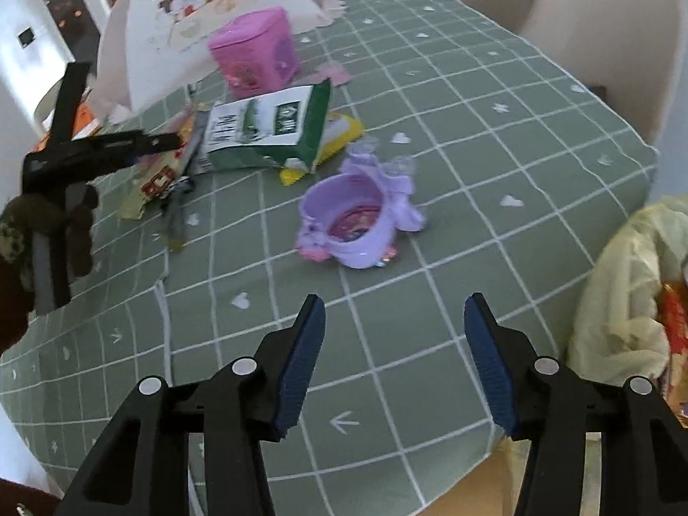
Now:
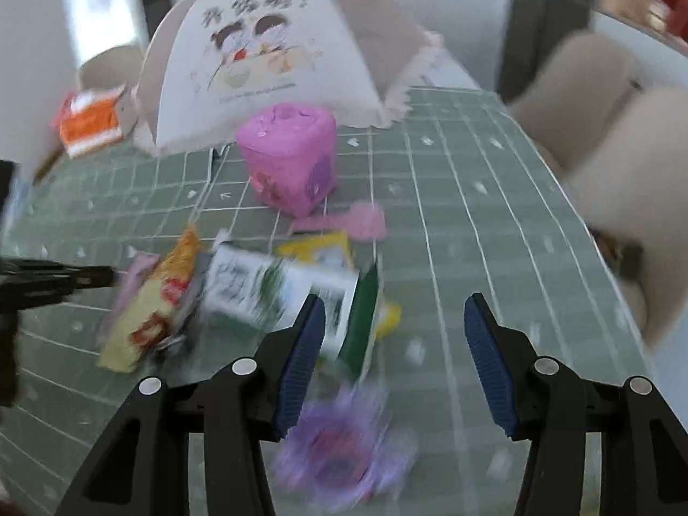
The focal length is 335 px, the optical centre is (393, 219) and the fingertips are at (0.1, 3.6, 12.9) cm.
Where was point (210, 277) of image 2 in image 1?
[206, 133]
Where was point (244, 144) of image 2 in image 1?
[215, 45]
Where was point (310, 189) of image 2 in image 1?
[278, 64]
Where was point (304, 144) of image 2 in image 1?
[265, 23]
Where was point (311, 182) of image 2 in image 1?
[278, 58]
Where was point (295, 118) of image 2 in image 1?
[252, 15]
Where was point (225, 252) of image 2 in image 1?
[217, 109]
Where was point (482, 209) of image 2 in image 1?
[429, 45]
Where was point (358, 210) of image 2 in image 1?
[323, 70]
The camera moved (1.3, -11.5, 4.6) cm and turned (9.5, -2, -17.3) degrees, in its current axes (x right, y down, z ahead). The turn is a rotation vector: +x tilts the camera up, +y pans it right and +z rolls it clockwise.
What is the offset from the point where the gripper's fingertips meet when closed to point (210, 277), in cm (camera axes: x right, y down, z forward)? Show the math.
Match in image 1: (206, 133)
Lens distortion: too large to triangulate
Estimated depth ≈ 24.7 cm
Right of the camera ≈ -15.4 cm
Down from the camera ≈ 4.9 cm
From the fingertips = (right, down, depth) - fingertips = (-15.4, 4.9, 24.7) - (0.1, 3.6, 12.9) = (-15.5, 1.3, 11.8) cm
If I closed now, would that point be between the fingertips? no
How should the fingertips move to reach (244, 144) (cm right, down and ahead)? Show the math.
Match in image 1: (215, 45)
Lens distortion: too large to triangulate
Estimated depth ≈ 28.1 cm
Right of the camera ≈ -13.7 cm
Down from the camera ≈ -6.9 cm
From the fingertips = (right, down, depth) - fingertips = (-13.7, -6.9, 28.1) - (0.1, 3.6, 12.9) = (-13.8, -10.5, 15.2) cm
If I closed now, would that point be between the fingertips? no
